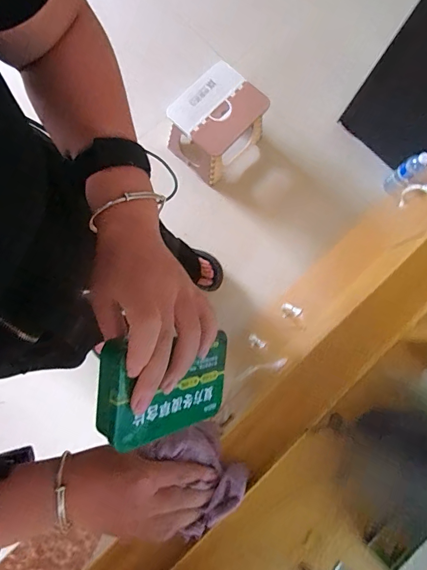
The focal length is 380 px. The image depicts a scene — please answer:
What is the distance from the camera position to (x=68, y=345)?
2.360 ft

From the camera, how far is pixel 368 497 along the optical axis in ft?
1.270

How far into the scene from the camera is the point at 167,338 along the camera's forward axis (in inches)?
9.73

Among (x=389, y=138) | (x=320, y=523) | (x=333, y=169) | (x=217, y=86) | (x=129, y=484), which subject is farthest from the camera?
(x=333, y=169)

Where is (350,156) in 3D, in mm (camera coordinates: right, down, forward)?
(545, -519, 1515)

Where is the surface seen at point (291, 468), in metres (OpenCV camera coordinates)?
(0.079, 0.185, 0.404)

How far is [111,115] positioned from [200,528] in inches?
15.34

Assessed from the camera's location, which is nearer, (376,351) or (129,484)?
(129,484)

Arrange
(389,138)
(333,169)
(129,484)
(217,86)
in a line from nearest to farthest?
(129,484), (217,86), (389,138), (333,169)

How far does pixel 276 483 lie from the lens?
40.3cm

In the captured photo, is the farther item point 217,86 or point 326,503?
point 217,86

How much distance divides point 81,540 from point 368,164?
1670 mm

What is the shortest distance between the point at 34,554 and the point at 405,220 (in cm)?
169.5

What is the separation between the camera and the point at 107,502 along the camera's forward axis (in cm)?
35.7

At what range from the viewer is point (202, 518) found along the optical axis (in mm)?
382

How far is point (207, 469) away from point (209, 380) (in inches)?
5.33

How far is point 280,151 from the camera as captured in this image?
1.629 metres

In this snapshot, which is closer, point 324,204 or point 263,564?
point 263,564

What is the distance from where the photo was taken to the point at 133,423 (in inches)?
10.11

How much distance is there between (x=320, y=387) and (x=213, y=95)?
1125 mm

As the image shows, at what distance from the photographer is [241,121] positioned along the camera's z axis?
124.4cm

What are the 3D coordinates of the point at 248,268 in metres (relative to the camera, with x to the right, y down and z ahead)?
(0.132, -0.071, 1.471)

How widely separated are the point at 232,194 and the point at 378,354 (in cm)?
116.2
